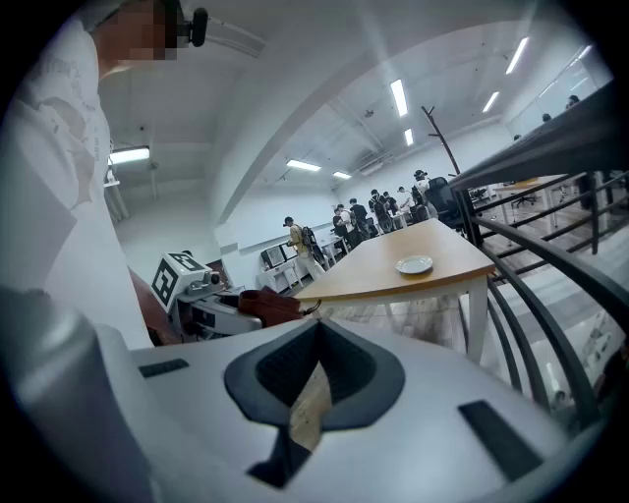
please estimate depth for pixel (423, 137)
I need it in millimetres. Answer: 3939
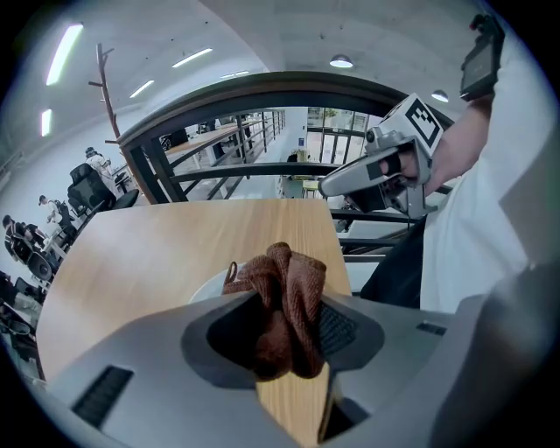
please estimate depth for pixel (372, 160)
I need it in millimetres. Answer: 119
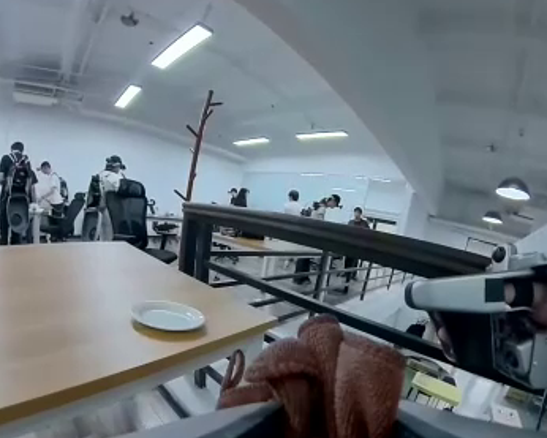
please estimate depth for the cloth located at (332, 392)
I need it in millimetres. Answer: 71
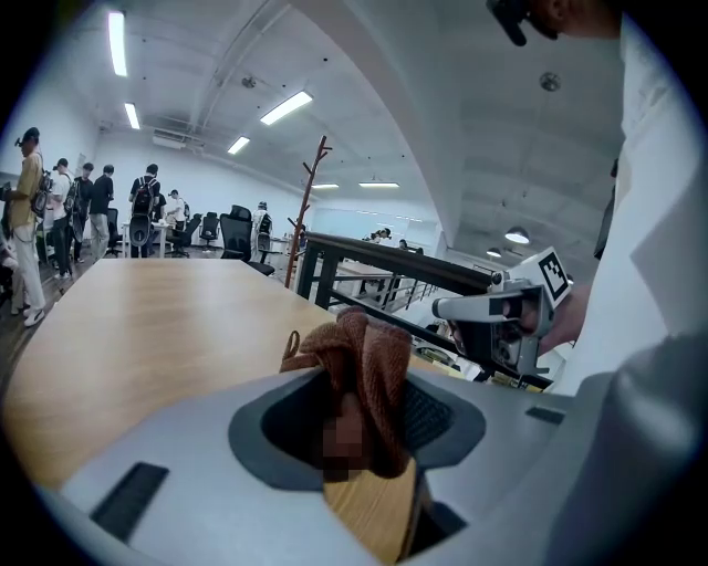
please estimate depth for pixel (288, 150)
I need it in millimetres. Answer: 3650
